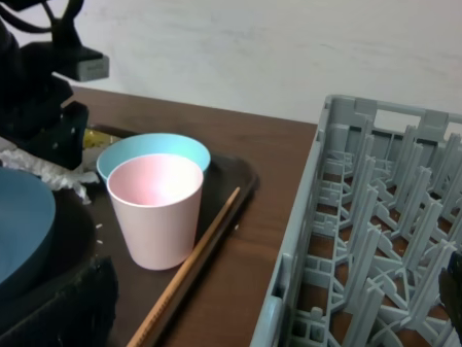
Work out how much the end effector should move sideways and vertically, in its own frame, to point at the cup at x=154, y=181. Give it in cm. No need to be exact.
To center the cup at x=154, y=181 on the tool axis, the gripper moves 11 cm left and 7 cm down.
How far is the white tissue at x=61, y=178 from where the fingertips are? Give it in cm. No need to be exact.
Looks like 36 cm.
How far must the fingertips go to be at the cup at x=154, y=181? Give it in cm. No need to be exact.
About 24 cm straight-line.
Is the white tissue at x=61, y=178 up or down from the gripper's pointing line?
For pointing at the white tissue at x=61, y=178, the required vertical shift in gripper coordinates is down.
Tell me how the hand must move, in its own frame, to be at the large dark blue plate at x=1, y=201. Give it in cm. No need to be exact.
It's 27 cm left, 10 cm down and 20 cm forward.
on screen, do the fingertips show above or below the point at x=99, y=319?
The fingertips appear above the point at x=99, y=319 in the photo.
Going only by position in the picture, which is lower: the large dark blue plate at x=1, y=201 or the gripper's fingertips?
In the picture, the gripper's fingertips appear lower than the large dark blue plate at x=1, y=201.
